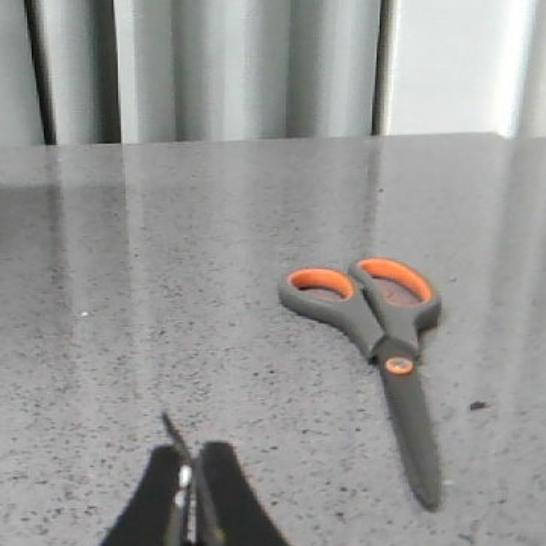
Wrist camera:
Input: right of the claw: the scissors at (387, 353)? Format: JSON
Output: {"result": true}
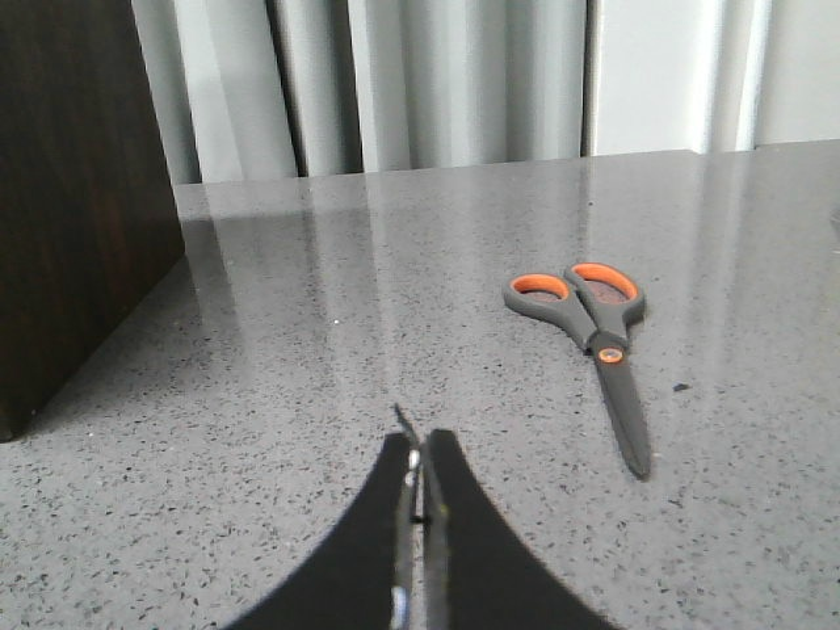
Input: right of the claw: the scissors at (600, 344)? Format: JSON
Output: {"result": true}
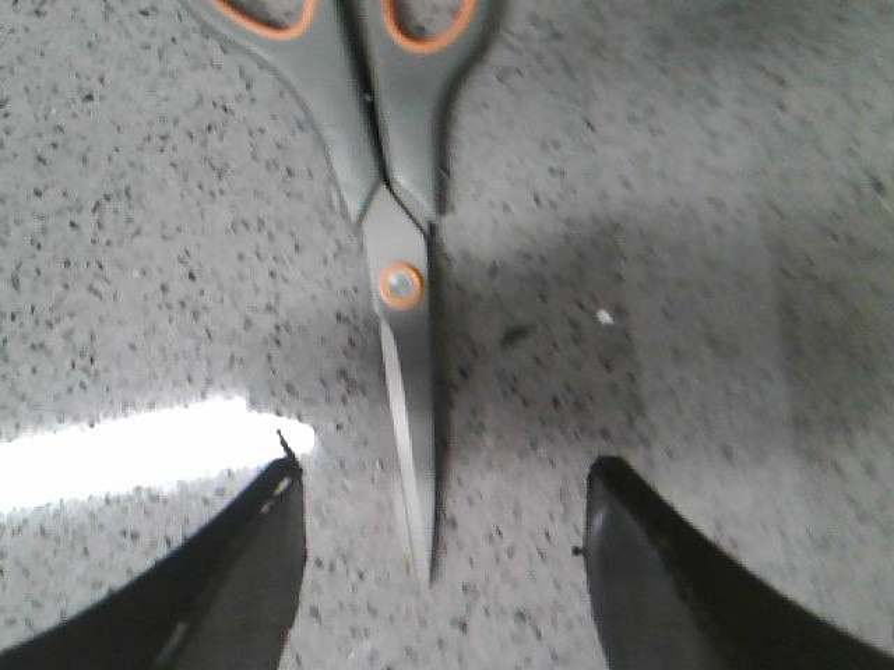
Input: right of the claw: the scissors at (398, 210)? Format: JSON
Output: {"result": false}
